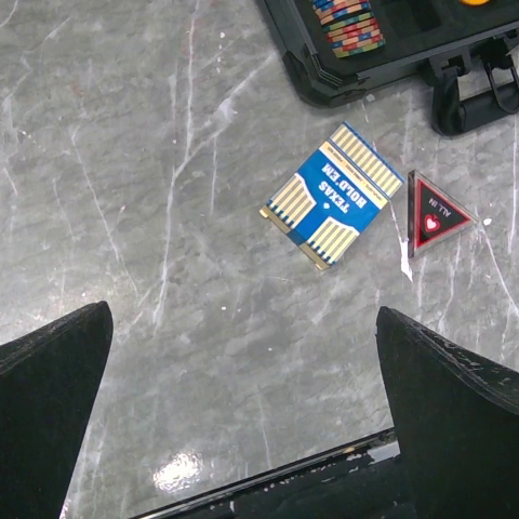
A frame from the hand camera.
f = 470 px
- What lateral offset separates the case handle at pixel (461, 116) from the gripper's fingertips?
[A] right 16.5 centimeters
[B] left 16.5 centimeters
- [A] right 16.5 centimeters
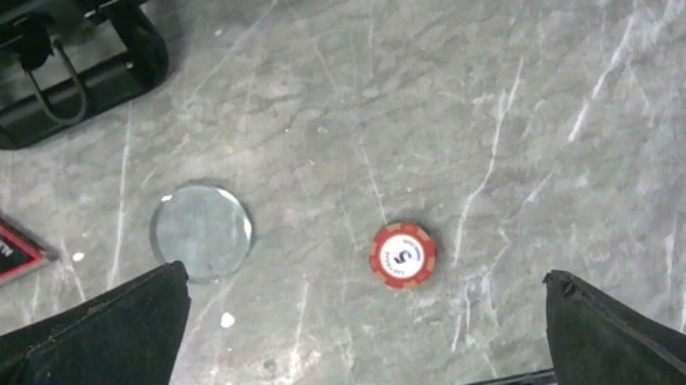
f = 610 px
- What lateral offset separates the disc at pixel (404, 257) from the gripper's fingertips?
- right 1.8 centimeters
